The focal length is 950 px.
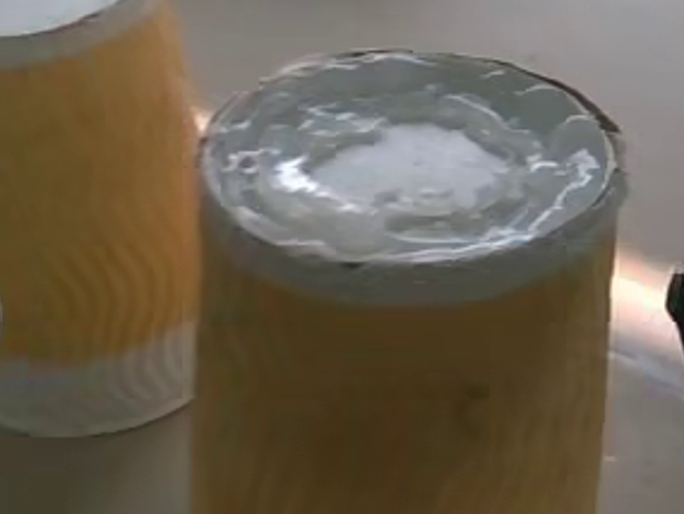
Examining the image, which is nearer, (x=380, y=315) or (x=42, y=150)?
(x=380, y=315)

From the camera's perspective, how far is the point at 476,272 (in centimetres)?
11.0

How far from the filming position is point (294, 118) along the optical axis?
0.442 feet

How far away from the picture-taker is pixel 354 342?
0.370 feet

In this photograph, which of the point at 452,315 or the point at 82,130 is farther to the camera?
the point at 82,130

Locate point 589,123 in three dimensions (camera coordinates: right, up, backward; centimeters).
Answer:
(3.3, 1.8, -12.9)

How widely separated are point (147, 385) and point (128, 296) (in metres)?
0.021

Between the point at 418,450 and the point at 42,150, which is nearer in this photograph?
the point at 418,450

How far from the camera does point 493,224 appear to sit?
0.376 ft

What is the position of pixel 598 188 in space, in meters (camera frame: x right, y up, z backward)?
(0.031, 0.008, -0.120)

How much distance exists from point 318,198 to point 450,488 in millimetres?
40

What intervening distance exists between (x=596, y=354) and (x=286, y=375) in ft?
0.140

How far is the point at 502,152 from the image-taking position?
0.418 feet

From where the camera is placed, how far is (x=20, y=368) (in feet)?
0.603

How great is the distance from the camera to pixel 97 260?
7.07 inches

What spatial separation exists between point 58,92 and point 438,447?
92 mm

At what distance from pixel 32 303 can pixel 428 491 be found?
9.2cm

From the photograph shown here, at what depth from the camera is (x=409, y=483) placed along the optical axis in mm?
122

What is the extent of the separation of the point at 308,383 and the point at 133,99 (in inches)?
3.12

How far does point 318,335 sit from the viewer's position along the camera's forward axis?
0.373ft

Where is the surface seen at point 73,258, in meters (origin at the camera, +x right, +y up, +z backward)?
(-0.051, 0.000, -0.178)
